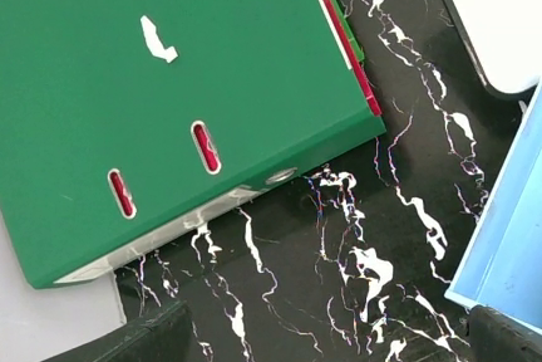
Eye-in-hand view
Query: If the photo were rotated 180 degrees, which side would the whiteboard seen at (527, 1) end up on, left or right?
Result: left
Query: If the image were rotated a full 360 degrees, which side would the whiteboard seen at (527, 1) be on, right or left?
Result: right
